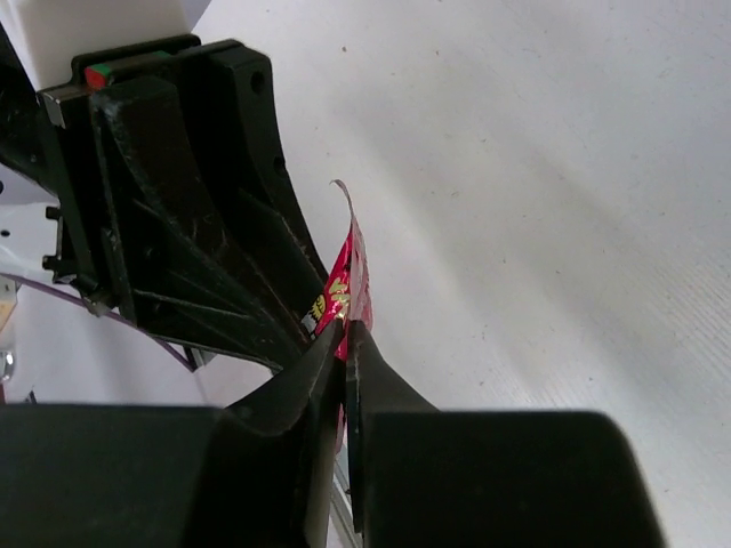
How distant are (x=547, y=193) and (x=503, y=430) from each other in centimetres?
30.7

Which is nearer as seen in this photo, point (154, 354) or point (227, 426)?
point (227, 426)

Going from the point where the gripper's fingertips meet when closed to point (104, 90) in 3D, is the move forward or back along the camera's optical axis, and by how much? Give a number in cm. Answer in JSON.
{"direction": "back", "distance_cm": 2.6}

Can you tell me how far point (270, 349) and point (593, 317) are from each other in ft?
0.69

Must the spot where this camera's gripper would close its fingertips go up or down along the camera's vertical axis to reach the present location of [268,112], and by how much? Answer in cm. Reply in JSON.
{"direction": "up", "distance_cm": 8.1}

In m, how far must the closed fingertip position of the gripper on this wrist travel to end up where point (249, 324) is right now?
0.05

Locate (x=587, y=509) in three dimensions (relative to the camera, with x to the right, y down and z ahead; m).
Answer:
(0.015, 0.015, 0.029)

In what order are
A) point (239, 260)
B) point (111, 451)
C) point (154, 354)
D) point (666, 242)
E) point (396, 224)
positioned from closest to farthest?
point (111, 451)
point (239, 260)
point (666, 242)
point (396, 224)
point (154, 354)

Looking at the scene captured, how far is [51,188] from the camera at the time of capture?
0.17m

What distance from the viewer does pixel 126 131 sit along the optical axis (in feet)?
0.41

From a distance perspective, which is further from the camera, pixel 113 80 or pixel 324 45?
pixel 324 45

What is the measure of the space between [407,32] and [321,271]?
30.4 cm

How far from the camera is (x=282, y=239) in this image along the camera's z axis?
180 millimetres

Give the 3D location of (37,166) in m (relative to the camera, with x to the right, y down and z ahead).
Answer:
(-0.125, -0.044, 0.168)

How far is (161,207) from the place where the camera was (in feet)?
0.46

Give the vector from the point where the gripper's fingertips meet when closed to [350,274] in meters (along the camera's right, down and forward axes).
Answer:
(0.000, -0.019, 0.015)

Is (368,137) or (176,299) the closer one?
(176,299)

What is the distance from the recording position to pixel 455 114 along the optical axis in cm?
35.7

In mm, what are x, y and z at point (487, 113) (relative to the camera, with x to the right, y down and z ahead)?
(93, -128, 341)

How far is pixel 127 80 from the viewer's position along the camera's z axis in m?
0.13

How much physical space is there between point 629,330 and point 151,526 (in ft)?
0.98

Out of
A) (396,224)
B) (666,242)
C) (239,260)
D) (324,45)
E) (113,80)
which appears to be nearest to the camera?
(113,80)

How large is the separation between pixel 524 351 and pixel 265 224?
206 millimetres

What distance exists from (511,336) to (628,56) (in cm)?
19.9

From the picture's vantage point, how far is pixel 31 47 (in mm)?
126

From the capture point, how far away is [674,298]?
259 millimetres

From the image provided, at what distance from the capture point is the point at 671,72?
0.27 metres
